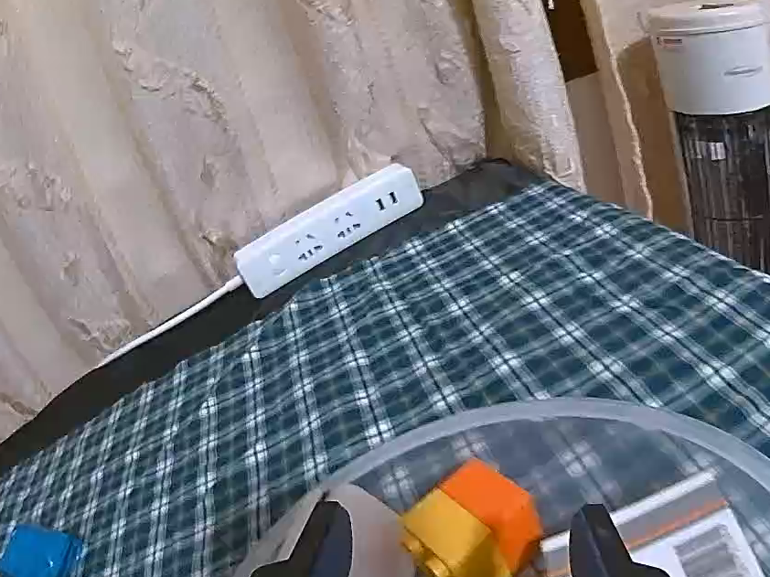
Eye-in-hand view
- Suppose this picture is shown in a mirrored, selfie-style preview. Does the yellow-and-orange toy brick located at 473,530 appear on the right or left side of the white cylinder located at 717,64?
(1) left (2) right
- 2
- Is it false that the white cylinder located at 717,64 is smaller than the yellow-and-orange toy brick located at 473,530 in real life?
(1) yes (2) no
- 1
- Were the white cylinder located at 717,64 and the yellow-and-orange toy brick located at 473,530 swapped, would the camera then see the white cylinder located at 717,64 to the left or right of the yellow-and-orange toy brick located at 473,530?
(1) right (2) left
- 2
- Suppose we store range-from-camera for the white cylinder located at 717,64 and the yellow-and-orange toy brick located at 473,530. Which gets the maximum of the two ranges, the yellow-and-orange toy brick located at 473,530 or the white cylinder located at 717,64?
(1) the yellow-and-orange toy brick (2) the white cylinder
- 2
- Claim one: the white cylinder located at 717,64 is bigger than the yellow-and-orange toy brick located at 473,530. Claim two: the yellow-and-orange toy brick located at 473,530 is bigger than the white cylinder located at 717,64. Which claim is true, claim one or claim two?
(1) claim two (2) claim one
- 2
